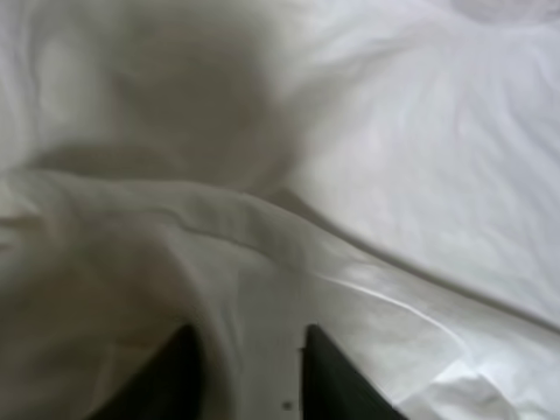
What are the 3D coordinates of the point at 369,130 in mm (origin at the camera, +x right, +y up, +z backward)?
(40, 36, -177)

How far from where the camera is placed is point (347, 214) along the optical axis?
165mm

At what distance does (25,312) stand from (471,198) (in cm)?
20.2

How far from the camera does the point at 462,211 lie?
0.198 m

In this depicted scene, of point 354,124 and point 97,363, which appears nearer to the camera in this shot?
point 97,363

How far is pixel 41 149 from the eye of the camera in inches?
4.51

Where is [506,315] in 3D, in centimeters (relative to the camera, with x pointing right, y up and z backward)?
(11.5, -5.4, -20.2)

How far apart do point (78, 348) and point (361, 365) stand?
112 mm

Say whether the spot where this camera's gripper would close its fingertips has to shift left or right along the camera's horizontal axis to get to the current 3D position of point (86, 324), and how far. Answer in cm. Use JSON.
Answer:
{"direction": "left", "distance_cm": 5.0}

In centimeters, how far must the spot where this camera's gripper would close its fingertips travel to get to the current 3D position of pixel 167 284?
3.8

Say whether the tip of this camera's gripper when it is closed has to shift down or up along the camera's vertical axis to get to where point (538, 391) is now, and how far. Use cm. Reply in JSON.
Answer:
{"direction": "down", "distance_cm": 6.0}

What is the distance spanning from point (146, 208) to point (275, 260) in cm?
5.3

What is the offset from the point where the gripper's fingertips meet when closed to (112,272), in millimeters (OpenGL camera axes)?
(-44, 14, -22)

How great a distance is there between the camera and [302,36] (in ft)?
0.540

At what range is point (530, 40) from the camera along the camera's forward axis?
225 millimetres

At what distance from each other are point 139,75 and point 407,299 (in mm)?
142

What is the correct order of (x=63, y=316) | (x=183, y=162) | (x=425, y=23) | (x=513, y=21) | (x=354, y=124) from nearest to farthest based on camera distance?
(x=63, y=316)
(x=183, y=162)
(x=354, y=124)
(x=425, y=23)
(x=513, y=21)

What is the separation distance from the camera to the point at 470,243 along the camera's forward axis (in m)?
0.198

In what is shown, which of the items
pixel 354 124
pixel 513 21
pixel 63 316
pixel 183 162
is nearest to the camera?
pixel 63 316

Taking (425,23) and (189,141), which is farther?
(425,23)

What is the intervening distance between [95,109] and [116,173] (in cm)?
2.3

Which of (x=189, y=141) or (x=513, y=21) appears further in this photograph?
(x=513, y=21)

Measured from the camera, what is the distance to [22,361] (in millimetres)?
104

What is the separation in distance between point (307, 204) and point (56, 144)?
3.71 inches

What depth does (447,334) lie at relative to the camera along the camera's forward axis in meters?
0.178

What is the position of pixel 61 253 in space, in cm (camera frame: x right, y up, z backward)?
(-6.8, -1.4, -11.1)

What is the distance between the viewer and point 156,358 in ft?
0.238
